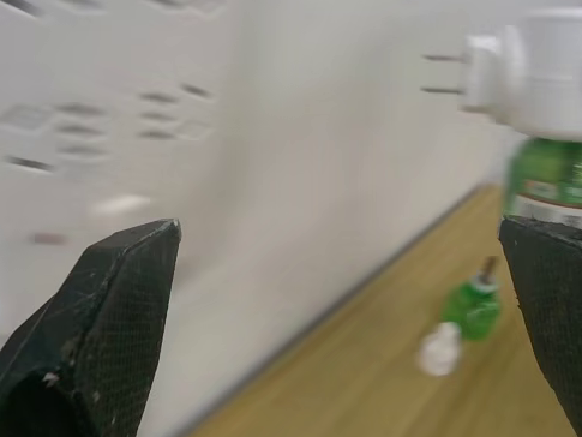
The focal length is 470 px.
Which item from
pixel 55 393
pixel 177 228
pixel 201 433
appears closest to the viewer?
pixel 55 393

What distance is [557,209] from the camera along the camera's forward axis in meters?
0.182

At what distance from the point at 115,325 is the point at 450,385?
1.084 feet

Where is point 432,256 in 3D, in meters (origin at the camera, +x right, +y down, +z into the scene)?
(0.140, 0.037, 0.471)

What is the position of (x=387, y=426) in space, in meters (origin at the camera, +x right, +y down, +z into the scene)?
(0.064, 0.139, 0.322)

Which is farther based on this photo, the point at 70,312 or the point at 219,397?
the point at 219,397

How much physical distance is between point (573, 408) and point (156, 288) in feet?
0.238

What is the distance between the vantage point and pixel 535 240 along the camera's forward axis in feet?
0.286

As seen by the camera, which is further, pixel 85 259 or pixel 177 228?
pixel 177 228

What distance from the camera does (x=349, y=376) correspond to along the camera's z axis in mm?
350

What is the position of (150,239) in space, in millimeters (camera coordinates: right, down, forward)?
(-25, 4, 84)

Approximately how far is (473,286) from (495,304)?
0.78 inches

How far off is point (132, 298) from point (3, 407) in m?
0.023

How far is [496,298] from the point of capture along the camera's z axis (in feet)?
1.166

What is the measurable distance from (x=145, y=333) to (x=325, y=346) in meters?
0.302

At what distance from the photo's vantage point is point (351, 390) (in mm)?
340

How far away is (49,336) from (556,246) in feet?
0.259

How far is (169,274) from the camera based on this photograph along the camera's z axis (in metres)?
0.095

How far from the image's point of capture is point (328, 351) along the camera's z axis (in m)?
0.365

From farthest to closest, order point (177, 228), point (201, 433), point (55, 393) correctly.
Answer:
point (201, 433), point (177, 228), point (55, 393)

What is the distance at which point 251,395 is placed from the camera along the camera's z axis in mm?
334

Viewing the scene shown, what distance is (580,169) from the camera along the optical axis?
0.567 ft

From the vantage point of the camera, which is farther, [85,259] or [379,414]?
[379,414]
